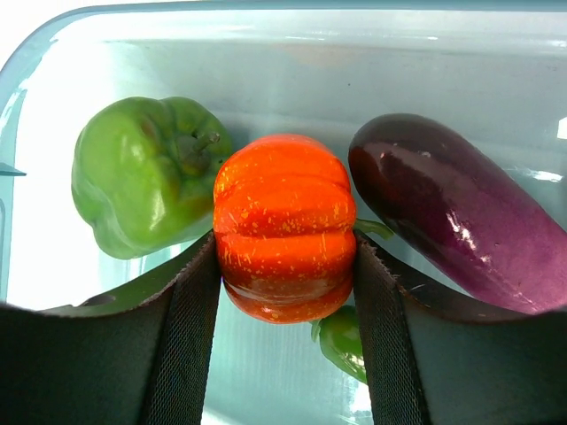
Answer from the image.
In the actual world, the point at [165, 313] is how far from the point at [173, 334]? In mm, please. Leave out the unit.
Answer:
8
For the log: distance between the point at [549, 116] and the point at [183, 411]? In mm, please. Leave out the unit.
Answer:
184
the point at [549, 116] further from lens than the point at [165, 313]
Answer:
Yes.
Of the point at [215, 72] and the point at [229, 220], is the latter farther from the camera?
Answer:
No.
What is the distance between the camera and the point at [183, 411]? In mm, please. Leave out the unit.
Answer:
89
I'm trying to tell which is farther from the camera, the point at [173, 334] or the point at [306, 392].
Answer:
point at [306, 392]
Taking depth into account, what's the distance between the point at [229, 220] and the point at [306, 392]? In mm, please. Leave out the unit.
Answer:
132
